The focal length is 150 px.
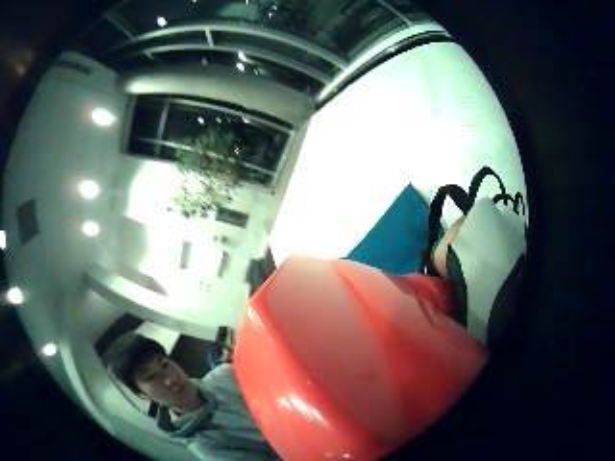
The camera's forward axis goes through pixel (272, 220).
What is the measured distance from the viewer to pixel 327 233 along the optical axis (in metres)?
0.43

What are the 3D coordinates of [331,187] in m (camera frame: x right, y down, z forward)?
(0.196, -0.111, 0.472)

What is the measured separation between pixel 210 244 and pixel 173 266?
1.33 meters

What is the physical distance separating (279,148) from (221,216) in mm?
2019

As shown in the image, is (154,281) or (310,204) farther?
(154,281)

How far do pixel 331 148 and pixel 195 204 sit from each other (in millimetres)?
2375

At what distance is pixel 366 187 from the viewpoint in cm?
32.0

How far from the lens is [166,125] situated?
254.4 centimetres

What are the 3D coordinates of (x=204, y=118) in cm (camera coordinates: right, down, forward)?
(-151.5, -228.7, 271.0)

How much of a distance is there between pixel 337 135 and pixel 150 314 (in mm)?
4871

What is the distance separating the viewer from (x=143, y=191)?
276.8 cm

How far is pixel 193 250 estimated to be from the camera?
11.046 feet

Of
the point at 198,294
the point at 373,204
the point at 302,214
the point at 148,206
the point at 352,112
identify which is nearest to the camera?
the point at 373,204

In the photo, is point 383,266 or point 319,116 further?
point 319,116

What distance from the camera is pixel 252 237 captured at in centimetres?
343.2

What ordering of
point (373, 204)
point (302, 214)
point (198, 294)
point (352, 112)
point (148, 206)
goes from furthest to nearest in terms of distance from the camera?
point (198, 294) > point (148, 206) > point (302, 214) > point (352, 112) > point (373, 204)

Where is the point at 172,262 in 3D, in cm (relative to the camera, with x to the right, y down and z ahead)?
(-266.3, 110.6, 338.1)

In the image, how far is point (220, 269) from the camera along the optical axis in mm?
3605

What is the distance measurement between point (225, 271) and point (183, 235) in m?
1.41

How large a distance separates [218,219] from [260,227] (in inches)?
37.66

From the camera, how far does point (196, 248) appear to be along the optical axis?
3.36 metres

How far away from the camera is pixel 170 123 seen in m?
2.56

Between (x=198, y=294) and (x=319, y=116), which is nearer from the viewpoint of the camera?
(x=319, y=116)
